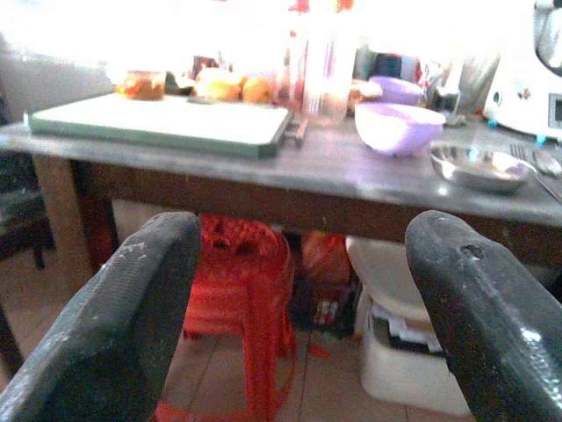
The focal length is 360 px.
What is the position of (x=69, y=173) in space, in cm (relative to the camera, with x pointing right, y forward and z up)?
(-30.5, 50.9, 5.5)

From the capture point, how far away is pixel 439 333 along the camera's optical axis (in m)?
0.082

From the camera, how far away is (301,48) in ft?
2.201

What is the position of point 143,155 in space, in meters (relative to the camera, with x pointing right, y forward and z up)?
(-0.179, 0.457, 0.072)

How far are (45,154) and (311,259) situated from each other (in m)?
0.708

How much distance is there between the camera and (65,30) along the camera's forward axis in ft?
3.271

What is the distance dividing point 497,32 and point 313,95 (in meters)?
0.563

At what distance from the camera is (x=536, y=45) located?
762mm

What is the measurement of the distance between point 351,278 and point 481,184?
64.4 cm

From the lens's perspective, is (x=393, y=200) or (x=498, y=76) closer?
(x=393, y=200)

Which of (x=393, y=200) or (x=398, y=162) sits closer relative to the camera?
(x=393, y=200)

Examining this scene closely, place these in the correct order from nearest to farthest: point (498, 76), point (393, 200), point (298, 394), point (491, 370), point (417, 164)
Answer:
point (491, 370)
point (393, 200)
point (417, 164)
point (498, 76)
point (298, 394)

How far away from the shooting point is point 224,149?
47.6cm

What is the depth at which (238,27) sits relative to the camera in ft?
3.011

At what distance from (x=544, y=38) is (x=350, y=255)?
0.655 meters

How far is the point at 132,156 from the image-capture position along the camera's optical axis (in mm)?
457

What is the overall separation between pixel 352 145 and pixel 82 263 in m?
0.475

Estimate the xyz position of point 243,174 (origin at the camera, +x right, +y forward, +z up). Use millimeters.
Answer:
(-49, 435, 45)

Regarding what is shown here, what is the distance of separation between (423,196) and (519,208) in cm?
10.8

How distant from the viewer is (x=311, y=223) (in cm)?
47.7

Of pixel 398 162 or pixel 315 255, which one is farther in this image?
pixel 315 255

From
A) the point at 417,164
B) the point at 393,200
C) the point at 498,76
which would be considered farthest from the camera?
the point at 498,76

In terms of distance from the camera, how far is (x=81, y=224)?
553mm
